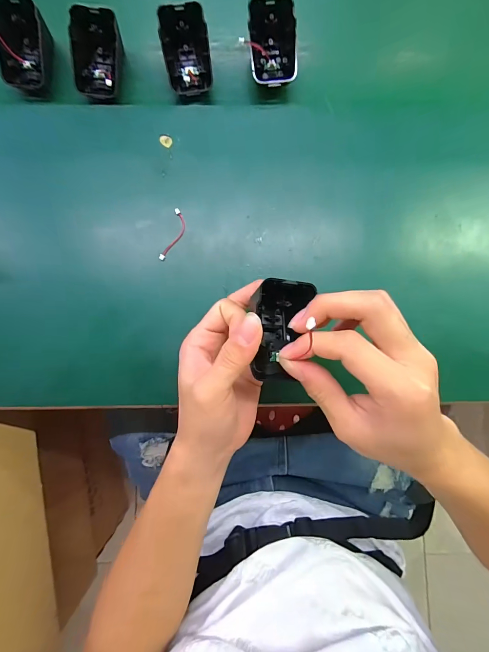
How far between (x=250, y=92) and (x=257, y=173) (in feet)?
0.300

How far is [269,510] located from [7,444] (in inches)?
11.91

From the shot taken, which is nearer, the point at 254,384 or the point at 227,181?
the point at 254,384

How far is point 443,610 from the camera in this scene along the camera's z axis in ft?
3.015

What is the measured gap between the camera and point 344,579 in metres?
0.294

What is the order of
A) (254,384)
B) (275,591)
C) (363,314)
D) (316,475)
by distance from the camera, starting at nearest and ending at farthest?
(363,314) < (254,384) < (275,591) < (316,475)

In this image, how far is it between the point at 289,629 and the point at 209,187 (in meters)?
0.408

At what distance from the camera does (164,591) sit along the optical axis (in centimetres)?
26.0

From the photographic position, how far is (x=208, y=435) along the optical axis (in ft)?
0.688

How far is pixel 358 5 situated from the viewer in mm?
657

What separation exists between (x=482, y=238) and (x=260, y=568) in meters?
0.390

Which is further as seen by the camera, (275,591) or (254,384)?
(275,591)

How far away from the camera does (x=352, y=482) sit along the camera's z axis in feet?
1.224

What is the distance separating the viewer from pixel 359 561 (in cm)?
31.4

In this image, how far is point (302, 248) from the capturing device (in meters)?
0.303

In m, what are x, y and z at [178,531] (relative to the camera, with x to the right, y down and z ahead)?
(-0.055, 0.171, 0.259)

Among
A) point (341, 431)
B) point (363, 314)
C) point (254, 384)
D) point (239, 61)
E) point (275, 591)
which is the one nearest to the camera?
point (363, 314)

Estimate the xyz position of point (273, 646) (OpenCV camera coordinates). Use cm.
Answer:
(2.5, 27.1, 26.3)

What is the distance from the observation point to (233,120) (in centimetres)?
31.5

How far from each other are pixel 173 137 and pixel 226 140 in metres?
0.053

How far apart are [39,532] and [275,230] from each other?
43.0 centimetres

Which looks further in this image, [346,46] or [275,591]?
[346,46]

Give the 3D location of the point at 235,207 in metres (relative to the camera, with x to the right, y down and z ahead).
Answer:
(-0.008, -0.117, 0.307)
